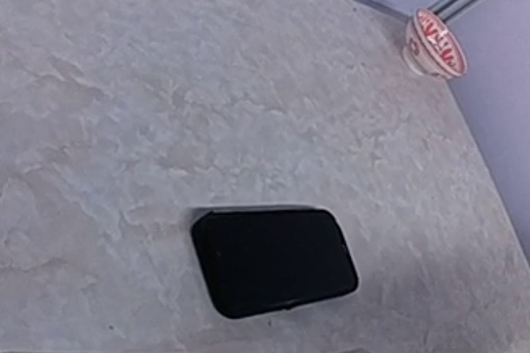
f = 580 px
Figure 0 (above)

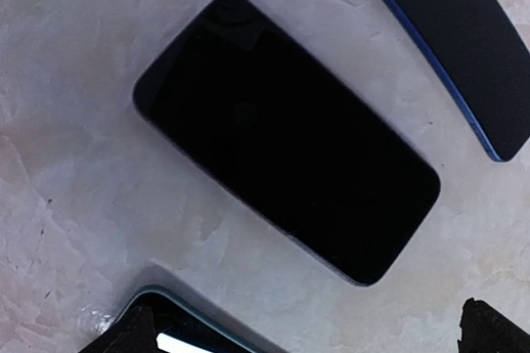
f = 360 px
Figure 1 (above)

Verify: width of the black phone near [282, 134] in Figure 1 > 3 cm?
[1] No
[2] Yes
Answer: [2] Yes
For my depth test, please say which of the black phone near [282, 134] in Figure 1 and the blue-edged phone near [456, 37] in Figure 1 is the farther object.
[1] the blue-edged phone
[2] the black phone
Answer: [1] the blue-edged phone
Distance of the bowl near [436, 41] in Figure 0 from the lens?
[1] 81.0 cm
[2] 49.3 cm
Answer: [1] 81.0 cm
